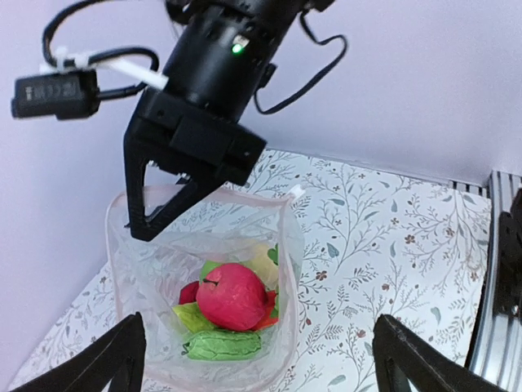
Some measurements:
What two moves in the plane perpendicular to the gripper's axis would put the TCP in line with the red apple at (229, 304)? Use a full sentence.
It's 3 centimeters to the left and 16 centimeters down in the gripper's frame.

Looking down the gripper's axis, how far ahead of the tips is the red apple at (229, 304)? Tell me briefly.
About 16 centimeters along the axis.

